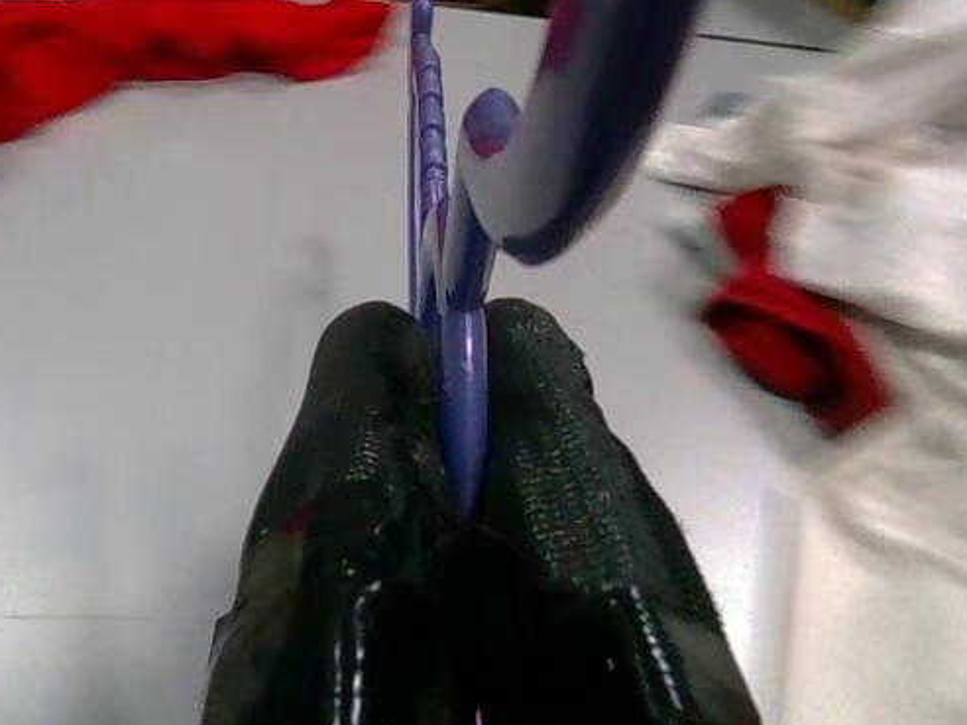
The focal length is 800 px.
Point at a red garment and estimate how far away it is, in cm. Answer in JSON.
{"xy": [785, 333], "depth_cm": 35.2}
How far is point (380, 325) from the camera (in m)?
0.080
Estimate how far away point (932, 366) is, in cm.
30.4
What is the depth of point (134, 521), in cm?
25.2
